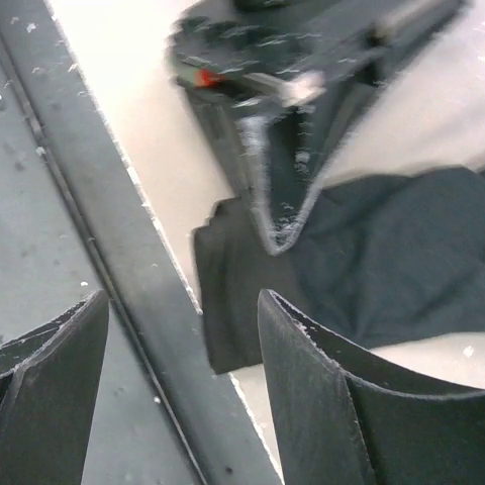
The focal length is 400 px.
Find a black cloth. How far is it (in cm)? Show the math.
Location: (398, 258)
Edges: (351, 182), (374, 346)
Size in the image = √((374 - 351)² + (346 - 182)²) = 166 px
Physical size ≈ 9.0 cm
Depth = focal length · physical size / size in the image = 400 · 9.0 / 166 = 21.7 cm
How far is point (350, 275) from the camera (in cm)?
21.4
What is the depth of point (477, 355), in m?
0.215
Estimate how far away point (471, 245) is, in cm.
21.0
